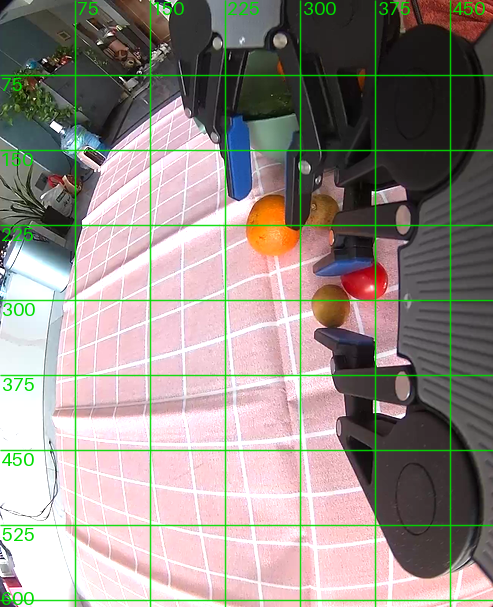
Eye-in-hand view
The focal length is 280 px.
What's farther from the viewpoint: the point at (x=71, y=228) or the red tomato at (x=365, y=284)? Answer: the point at (x=71, y=228)
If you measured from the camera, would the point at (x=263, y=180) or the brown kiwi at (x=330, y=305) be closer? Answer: the brown kiwi at (x=330, y=305)
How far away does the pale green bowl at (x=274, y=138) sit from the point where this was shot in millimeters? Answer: 168 millimetres
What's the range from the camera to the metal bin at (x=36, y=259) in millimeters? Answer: 1102 millimetres
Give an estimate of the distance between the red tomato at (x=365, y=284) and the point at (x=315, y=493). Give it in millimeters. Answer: 129 millimetres
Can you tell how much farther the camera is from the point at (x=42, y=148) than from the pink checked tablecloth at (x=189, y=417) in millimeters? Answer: 1454 millimetres
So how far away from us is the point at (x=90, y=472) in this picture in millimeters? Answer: 235 millimetres
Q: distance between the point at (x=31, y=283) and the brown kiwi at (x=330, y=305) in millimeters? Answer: 1702 millimetres
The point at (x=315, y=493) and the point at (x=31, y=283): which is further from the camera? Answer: the point at (x=31, y=283)
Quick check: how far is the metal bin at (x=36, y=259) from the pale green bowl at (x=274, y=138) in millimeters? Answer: 1449 millimetres
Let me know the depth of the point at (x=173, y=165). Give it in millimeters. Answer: 342 millimetres
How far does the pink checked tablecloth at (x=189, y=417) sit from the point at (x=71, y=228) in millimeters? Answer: 1928 millimetres
